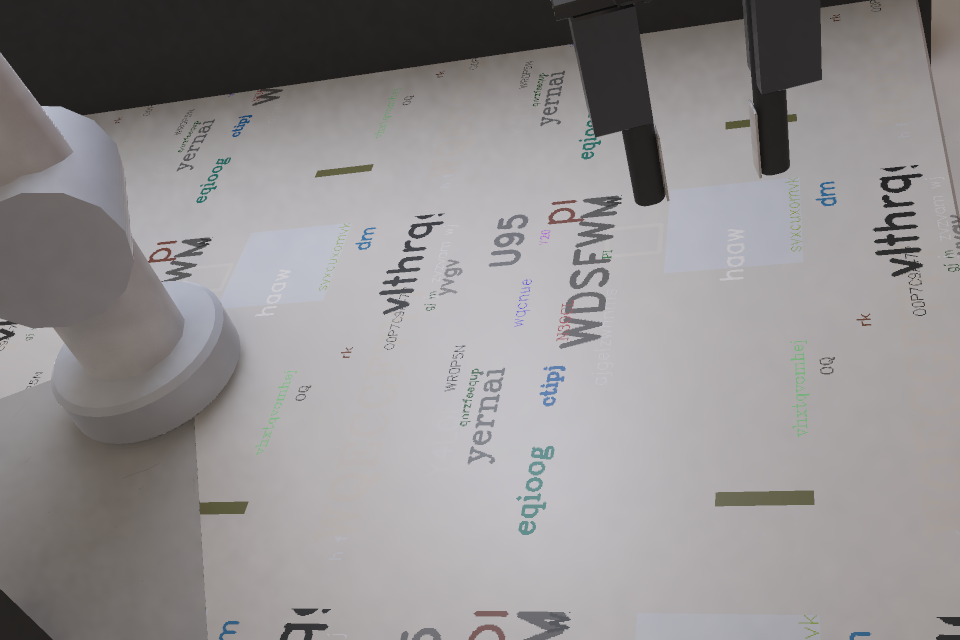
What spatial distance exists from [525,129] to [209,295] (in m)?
0.27

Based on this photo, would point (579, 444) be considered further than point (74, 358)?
No

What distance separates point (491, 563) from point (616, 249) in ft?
0.79

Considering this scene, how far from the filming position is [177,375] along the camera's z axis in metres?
0.69

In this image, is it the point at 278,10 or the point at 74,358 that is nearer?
the point at 74,358

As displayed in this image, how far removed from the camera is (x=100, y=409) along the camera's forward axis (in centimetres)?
69.0

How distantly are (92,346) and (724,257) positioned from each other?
393mm

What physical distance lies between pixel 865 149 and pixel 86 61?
68.3 cm

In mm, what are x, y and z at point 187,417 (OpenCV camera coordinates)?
(-186, 62, 706)

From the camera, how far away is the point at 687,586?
535 mm

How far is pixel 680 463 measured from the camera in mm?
587

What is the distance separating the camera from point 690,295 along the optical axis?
0.67 metres

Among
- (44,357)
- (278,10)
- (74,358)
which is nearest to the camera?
(74,358)

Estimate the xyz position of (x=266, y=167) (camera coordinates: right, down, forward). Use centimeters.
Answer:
(-17.3, -12.4, 90.3)

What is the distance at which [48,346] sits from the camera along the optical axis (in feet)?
2.66

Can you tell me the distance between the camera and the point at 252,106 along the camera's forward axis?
980 mm

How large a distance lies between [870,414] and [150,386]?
1.390 feet

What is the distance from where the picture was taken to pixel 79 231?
2.009 feet

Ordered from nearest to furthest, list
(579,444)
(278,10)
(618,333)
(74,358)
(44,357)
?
(579,444) < (618,333) < (74,358) < (44,357) < (278,10)

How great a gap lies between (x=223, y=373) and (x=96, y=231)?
0.14 m

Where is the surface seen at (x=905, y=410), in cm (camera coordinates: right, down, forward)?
(21.9, 4.7, 57.3)

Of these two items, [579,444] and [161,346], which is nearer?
[579,444]

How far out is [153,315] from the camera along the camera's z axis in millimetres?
693
